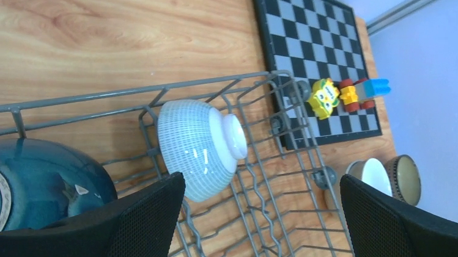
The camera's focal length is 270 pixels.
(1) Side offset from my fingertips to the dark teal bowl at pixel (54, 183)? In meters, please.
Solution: left by 0.129
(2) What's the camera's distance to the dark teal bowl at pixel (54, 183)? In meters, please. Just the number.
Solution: 0.163
